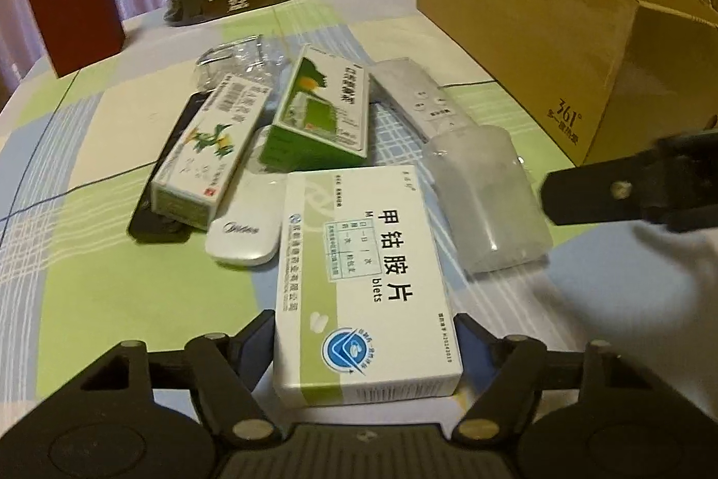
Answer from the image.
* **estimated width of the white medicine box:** 0.066 metres.
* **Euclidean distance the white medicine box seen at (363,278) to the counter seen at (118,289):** 0.145 metres.
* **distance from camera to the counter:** 0.185 metres.
